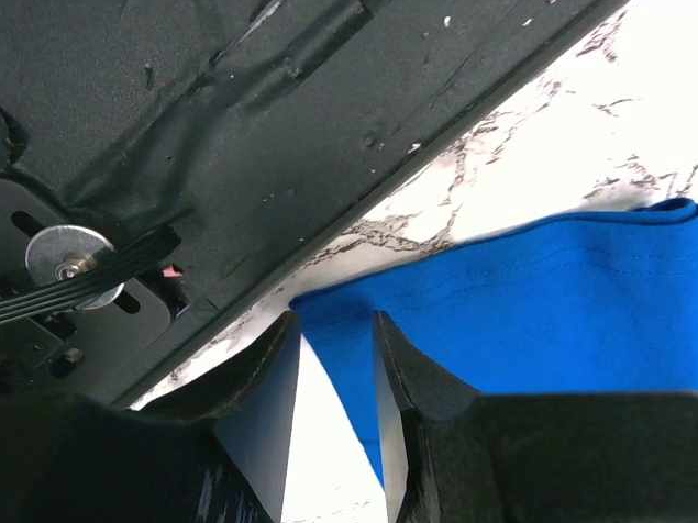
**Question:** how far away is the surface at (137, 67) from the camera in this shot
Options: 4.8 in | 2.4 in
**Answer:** 4.8 in

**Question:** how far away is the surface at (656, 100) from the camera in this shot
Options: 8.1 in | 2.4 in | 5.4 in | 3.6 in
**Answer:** 5.4 in

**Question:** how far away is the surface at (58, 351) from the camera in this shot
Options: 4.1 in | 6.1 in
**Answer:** 6.1 in

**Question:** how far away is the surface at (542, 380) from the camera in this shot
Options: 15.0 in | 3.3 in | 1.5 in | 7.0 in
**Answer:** 7.0 in

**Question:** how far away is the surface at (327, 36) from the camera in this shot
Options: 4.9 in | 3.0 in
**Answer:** 4.9 in

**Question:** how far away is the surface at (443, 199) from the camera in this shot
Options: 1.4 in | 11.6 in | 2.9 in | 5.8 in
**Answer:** 5.8 in

